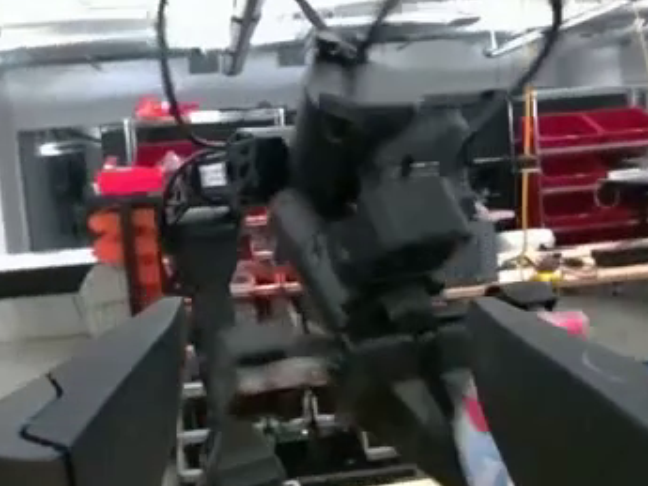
The estimated depth of point (x=303, y=338) from the camera is 0.3 m.
The range from the camera to point (x=410, y=190) is 0.3 m.
The Euclidean distance from point (x=410, y=190) to point (x=207, y=12) measures 4.5 m.
Seen from the camera, point (x=109, y=325) lies at a depth of 2.6 m.
From the lens, point (x=123, y=66) is about 4.8 m away.
